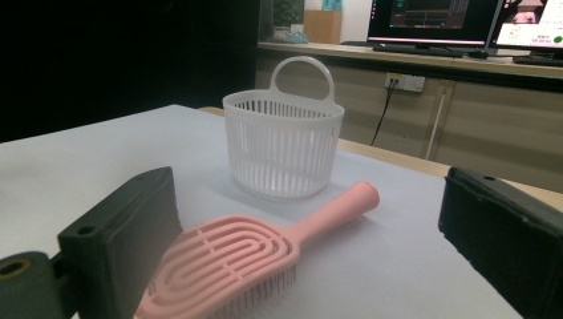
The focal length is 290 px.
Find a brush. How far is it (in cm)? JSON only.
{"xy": [246, 255], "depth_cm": 19.3}
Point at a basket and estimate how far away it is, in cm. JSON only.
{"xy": [283, 145], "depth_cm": 28.4}
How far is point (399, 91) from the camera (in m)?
1.372
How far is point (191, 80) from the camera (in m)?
1.558
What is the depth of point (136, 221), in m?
0.066
